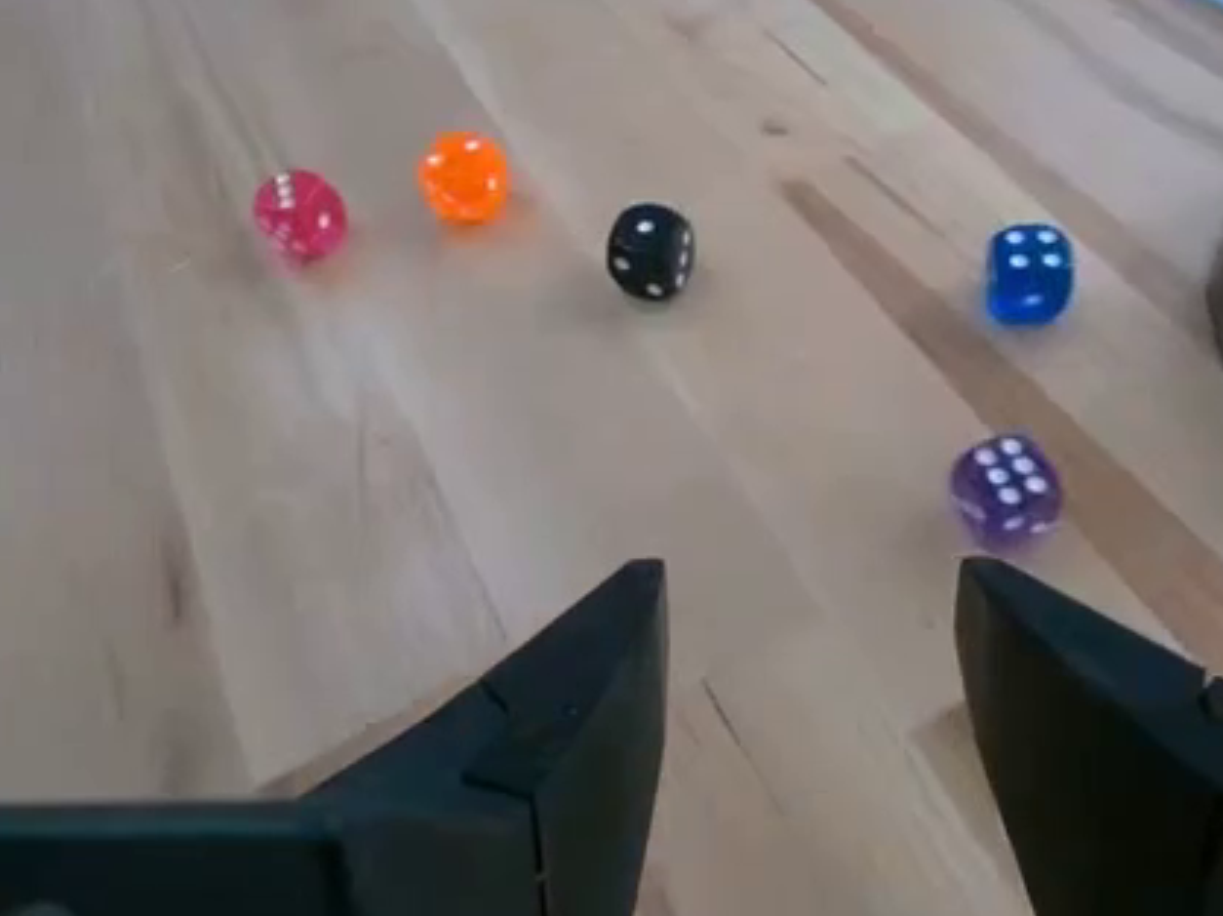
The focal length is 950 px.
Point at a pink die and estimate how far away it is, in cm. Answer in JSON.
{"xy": [299, 215], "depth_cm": 20.6}
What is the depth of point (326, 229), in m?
0.210
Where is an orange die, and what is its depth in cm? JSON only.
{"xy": [463, 179], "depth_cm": 20.7}
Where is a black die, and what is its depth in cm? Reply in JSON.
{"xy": [648, 253], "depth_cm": 18.9}
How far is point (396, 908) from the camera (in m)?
0.040
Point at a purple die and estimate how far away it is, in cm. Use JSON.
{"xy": [1005, 490], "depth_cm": 15.2}
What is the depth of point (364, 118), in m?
0.242
